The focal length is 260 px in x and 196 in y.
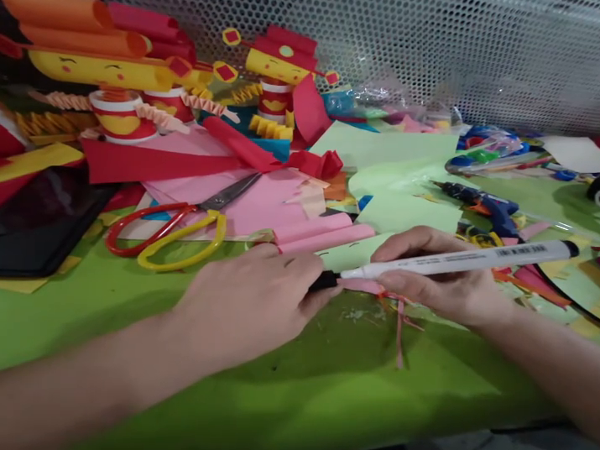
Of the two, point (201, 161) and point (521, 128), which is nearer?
point (201, 161)

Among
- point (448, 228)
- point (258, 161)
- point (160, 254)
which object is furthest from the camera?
point (258, 161)

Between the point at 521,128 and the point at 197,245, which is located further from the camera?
the point at 521,128

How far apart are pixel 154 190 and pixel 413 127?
44.5 cm

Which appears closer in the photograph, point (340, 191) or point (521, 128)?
point (340, 191)

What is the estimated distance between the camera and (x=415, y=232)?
0.17 m

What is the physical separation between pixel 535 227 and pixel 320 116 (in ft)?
1.34

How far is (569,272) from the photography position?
0.999 feet

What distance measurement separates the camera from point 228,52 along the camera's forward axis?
0.43 meters

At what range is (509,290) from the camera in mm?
271

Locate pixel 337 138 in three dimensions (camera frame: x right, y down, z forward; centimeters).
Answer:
(6.3, -19.1, 43.9)

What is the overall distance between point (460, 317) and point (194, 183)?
1.031ft

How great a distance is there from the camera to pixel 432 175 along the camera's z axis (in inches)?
16.61

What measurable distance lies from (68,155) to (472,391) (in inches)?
19.87

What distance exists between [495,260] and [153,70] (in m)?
0.39

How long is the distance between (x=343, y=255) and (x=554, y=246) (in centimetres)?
14.2

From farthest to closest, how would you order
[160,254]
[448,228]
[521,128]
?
[521,128] → [448,228] → [160,254]

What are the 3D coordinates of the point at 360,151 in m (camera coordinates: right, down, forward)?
(0.097, -0.157, 0.421)

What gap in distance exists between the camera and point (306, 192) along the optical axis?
34.5 cm

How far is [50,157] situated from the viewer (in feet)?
1.04

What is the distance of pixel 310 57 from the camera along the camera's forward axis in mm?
417

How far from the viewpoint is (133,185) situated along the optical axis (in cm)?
31.7

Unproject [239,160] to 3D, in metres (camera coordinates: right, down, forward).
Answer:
(-0.080, -0.114, 0.355)
